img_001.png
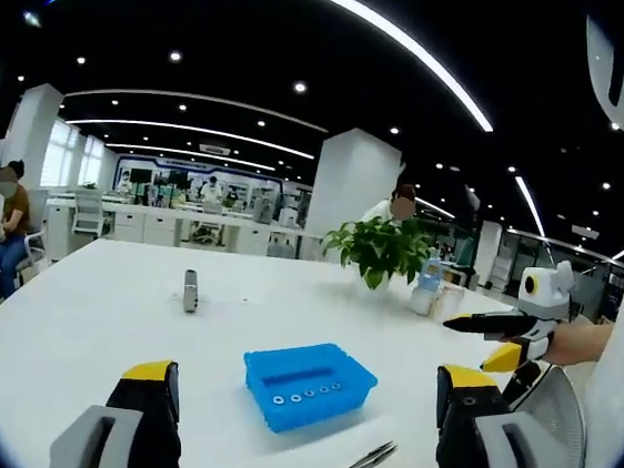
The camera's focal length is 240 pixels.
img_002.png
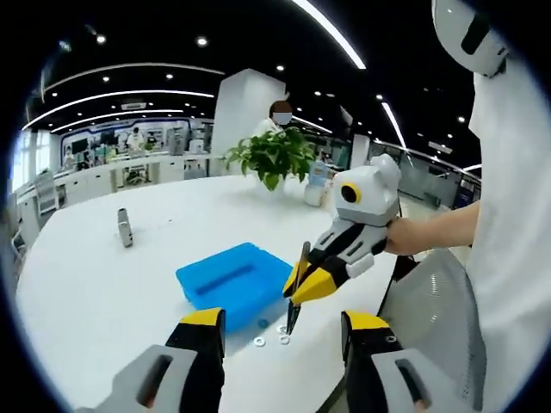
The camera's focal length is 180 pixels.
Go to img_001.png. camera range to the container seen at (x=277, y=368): 0.3 m
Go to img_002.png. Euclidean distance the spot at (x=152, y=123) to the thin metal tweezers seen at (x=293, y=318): 5.6 m
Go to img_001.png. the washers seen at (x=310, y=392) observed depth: 0.3 m
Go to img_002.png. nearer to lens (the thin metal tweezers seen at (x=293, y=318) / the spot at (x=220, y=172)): the thin metal tweezers seen at (x=293, y=318)
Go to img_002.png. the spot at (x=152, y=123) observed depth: 3.4 m
